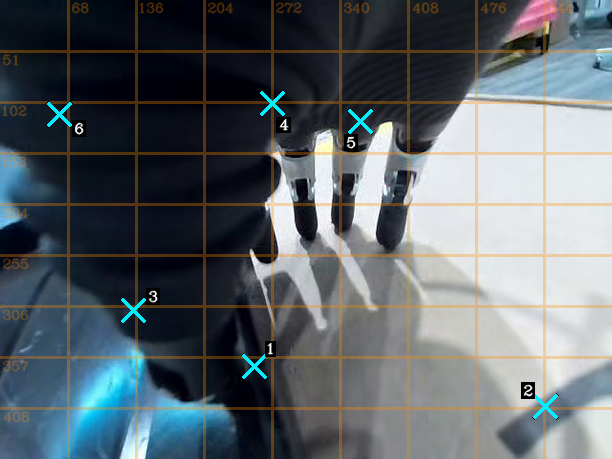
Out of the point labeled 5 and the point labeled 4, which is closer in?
point labeled 4
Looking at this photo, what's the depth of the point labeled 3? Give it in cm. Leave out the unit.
6.7
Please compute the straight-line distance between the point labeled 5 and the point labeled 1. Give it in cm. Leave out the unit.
8.5
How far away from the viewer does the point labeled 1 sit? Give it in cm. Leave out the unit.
10.3
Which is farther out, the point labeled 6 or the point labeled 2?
point labeled 2
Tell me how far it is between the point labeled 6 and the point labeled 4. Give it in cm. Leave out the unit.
3.1
